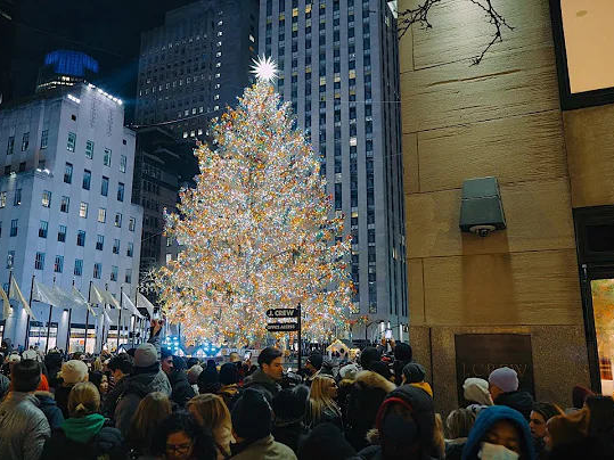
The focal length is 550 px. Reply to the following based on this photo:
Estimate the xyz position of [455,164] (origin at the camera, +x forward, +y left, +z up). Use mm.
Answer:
(8853, -2341, 1038)

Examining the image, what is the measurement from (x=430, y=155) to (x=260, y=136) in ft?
57.1

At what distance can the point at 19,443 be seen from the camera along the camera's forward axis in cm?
469

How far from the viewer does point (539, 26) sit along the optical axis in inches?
345

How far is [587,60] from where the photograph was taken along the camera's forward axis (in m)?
8.44

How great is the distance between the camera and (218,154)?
25.9 meters

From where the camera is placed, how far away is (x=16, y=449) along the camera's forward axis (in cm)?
466

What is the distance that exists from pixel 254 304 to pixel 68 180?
39.5 meters

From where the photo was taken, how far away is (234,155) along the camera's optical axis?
25.6 meters

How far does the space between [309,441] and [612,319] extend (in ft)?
19.4

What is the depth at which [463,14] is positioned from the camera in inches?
368

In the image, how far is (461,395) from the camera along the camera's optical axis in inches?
317

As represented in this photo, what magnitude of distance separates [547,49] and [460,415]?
6213mm

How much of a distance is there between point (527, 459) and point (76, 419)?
3392 mm

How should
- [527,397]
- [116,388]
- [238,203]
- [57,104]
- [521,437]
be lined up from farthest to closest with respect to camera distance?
[57,104]
[238,203]
[116,388]
[527,397]
[521,437]

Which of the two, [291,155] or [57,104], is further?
[57,104]

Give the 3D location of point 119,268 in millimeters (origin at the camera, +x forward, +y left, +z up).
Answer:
(61191, 21119, -4284)

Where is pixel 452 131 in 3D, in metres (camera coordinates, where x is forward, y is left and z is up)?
(8.99, -2.34, 1.59)

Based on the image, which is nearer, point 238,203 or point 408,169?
point 408,169

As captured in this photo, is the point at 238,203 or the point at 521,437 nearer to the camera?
the point at 521,437

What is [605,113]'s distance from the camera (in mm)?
8118

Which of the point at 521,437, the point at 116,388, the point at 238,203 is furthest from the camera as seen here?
the point at 238,203

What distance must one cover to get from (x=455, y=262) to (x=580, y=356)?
209cm
